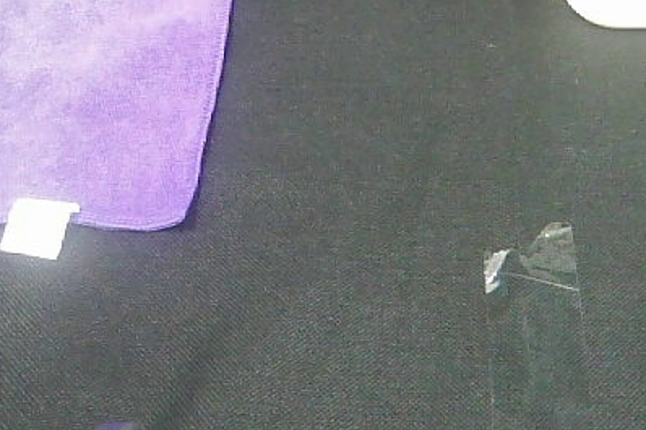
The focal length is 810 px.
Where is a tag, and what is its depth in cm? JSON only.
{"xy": [34, 231], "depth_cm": 38.2}
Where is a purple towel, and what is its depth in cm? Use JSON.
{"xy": [78, 18], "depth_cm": 46.1}
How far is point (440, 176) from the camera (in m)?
0.399
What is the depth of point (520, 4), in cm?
46.3
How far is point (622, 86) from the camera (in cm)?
43.1
